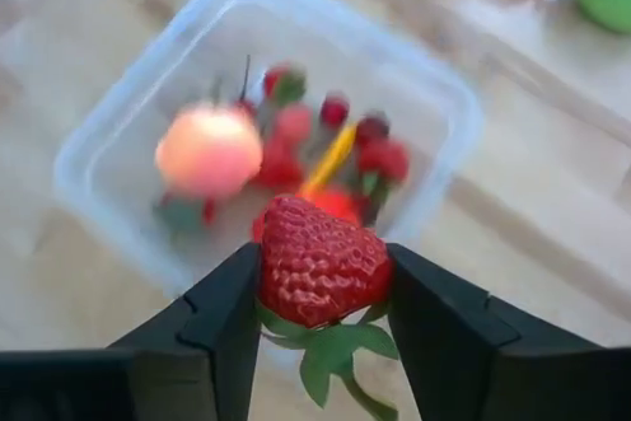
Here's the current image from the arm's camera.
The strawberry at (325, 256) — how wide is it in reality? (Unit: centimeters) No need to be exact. Approximately 3 cm
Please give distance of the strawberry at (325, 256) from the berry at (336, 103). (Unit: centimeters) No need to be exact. Approximately 19 cm
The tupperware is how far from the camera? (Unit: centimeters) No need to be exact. Approximately 31 cm
